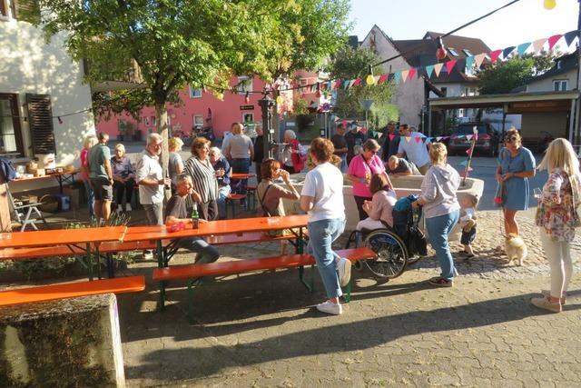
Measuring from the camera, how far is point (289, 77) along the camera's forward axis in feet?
88.7

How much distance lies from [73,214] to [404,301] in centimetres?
765

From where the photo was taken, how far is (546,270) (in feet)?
18.3

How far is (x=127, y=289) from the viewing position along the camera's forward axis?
407 cm

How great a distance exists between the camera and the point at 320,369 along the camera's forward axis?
11.5 feet

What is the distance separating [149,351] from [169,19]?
5.04 m

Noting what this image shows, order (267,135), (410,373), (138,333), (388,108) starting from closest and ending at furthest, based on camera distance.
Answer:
(410,373) < (138,333) < (267,135) < (388,108)

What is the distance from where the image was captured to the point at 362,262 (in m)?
5.67

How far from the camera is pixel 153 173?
5.93 m

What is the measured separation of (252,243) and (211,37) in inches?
133

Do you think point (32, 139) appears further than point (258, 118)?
No

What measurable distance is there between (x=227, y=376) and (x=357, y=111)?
28769 mm

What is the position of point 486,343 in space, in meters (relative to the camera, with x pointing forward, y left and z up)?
(3.85, -1.66, -1.27)

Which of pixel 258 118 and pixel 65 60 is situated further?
pixel 258 118

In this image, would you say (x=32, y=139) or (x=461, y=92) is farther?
(x=461, y=92)

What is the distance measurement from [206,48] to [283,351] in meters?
5.00

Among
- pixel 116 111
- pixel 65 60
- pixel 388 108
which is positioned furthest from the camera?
pixel 388 108

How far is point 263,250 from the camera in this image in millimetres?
6727

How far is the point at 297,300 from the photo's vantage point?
4852mm

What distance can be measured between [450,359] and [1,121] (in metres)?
10.1

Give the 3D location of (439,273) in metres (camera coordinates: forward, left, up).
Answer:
(5.54, -1.82, -0.97)

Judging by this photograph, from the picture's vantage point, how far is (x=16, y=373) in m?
2.78

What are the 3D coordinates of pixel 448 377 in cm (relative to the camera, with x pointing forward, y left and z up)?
(338, -118, -136)
